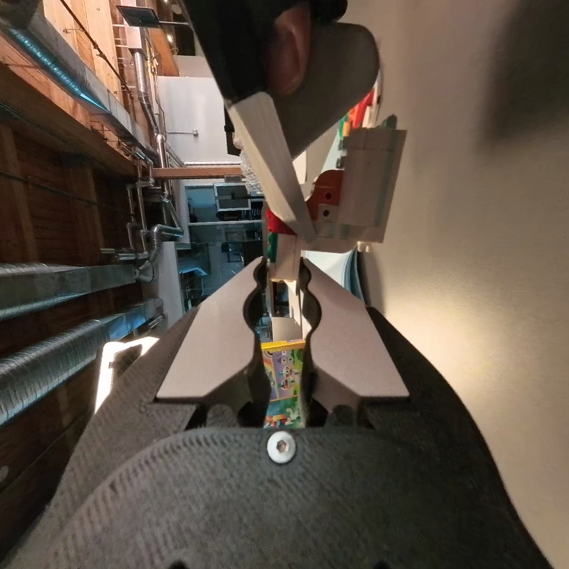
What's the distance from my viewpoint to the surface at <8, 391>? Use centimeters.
180
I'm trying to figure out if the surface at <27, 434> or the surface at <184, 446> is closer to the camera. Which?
surface at <184, 446>
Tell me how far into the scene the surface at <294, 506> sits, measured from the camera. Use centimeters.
4
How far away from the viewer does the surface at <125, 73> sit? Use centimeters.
467
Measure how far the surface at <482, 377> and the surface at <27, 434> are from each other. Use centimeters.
407
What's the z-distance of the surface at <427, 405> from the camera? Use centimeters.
6
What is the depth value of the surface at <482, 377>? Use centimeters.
11
